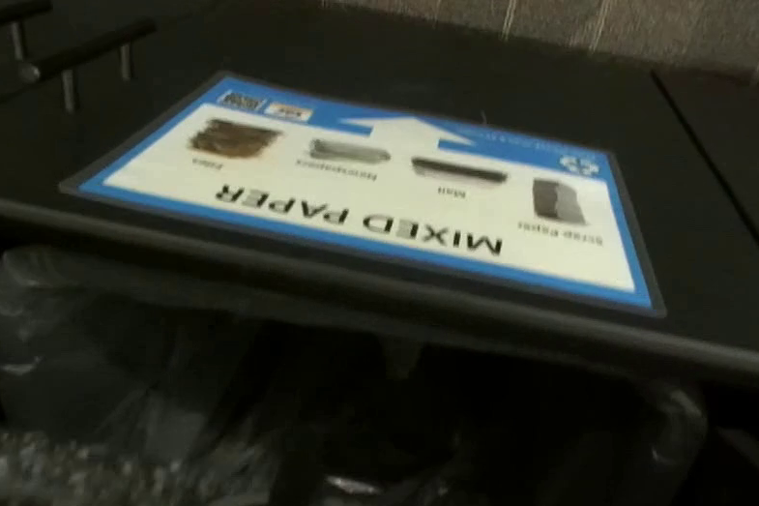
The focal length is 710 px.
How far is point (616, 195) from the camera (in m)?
0.444
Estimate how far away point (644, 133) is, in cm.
57.0
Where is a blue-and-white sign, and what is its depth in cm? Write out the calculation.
Location: (487, 201)
Opposite edges: (141, 133), (635, 232)
Size in the image = √((635 - 141)² + (232 - 133)²) = 504 px
Actual size ≈ 28.9 cm
Distance from the camera = focal length · actual size / size in the image = 710 · 28.9 / 504 = 40.7 cm
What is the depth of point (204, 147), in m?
0.411
